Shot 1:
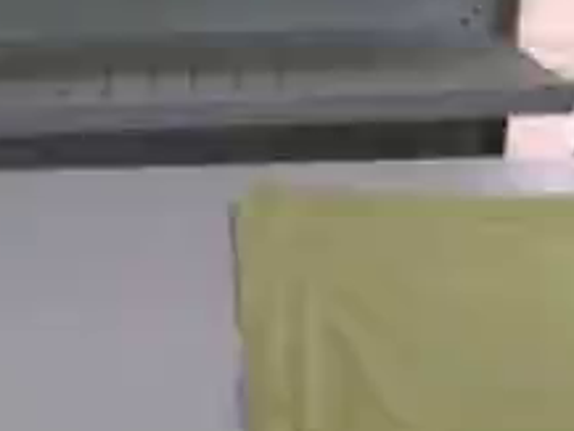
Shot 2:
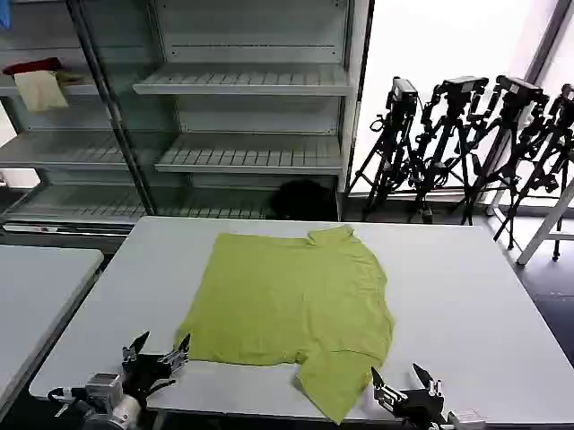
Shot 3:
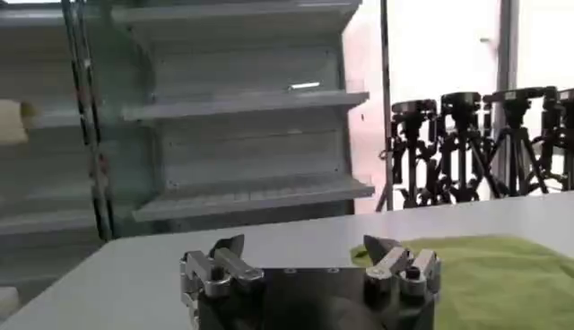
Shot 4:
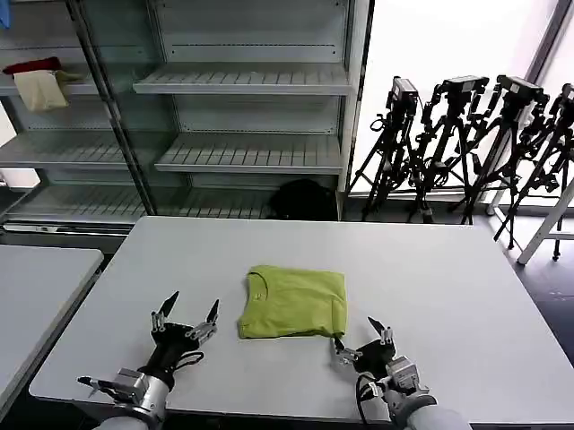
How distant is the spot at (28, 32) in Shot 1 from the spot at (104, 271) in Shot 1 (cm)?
103.7 centimeters

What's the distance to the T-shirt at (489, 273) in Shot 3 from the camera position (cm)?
37.1 centimeters

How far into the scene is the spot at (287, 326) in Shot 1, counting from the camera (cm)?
41.3 centimeters

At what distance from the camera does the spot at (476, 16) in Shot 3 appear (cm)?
172.4 centimeters

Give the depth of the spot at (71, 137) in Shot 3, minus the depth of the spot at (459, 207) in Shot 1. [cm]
79.2 centimeters

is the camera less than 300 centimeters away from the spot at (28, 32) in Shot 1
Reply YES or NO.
YES

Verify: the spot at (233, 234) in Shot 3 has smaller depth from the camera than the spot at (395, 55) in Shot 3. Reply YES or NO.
YES

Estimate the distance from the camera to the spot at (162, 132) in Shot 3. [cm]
138.5 centimeters

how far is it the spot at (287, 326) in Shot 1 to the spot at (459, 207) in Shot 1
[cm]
19.4 centimeters

